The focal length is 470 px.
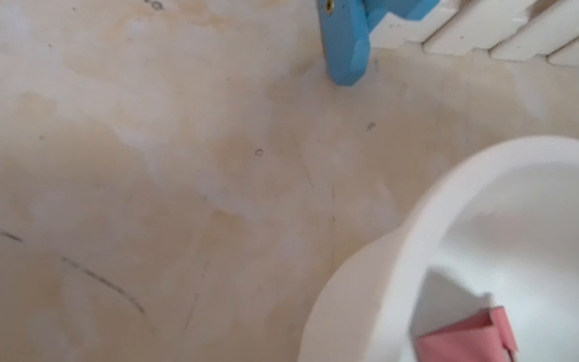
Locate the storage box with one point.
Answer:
(360, 296)

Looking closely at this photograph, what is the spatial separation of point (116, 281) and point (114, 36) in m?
0.065

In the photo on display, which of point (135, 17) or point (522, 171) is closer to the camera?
point (522, 171)

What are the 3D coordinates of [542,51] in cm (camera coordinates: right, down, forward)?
(10.3, -4.9, 18.9)

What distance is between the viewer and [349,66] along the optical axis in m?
0.144

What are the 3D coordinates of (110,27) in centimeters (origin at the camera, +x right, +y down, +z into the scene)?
(-5.1, -4.1, 13.7)

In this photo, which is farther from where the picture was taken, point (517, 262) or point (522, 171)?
point (517, 262)

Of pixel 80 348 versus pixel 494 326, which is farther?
pixel 494 326

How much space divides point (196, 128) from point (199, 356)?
0.059 m

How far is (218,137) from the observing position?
0.460 feet

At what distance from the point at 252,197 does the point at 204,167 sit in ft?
0.052

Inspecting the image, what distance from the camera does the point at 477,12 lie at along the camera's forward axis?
0.156m

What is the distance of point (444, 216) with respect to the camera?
0.081 m

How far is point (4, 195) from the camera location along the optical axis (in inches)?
4.63

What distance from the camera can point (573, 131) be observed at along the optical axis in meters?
0.195

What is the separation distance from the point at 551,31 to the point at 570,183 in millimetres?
97

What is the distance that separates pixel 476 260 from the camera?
0.498 feet

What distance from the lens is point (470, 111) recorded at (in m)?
0.178
